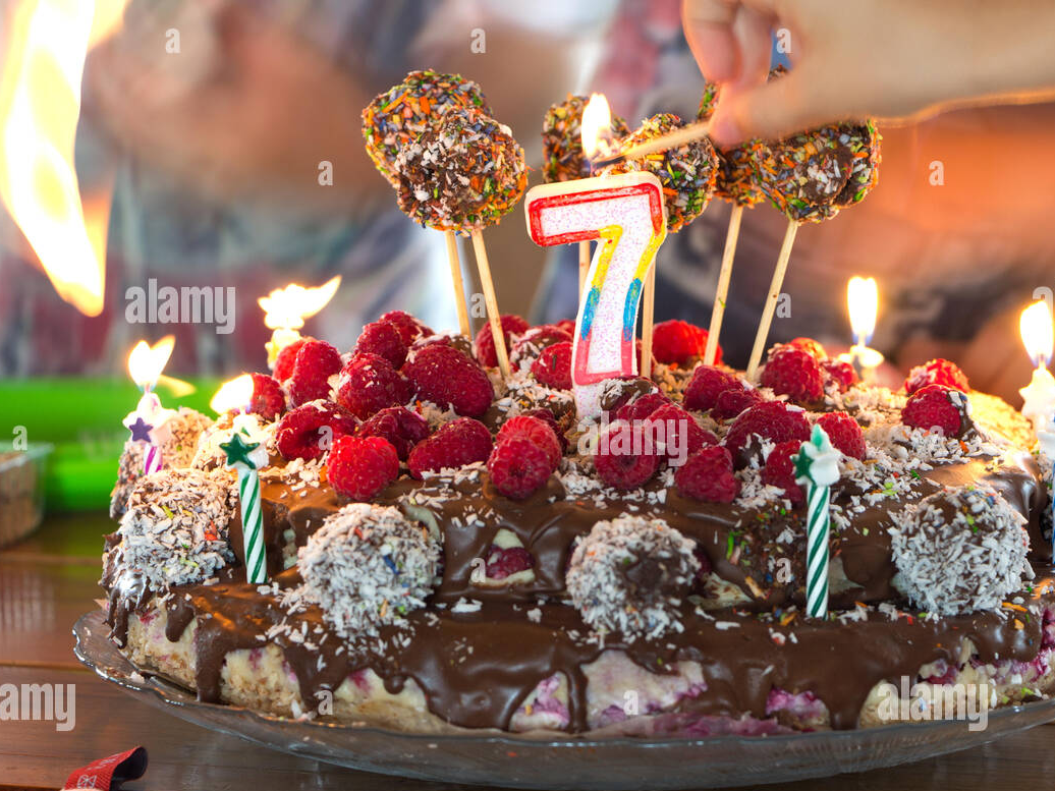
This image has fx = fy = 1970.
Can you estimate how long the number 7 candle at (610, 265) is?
Estimated 74 millimeters.

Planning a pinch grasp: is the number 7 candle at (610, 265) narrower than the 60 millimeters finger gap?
Yes

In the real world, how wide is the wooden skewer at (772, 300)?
Around 3 millimeters across.

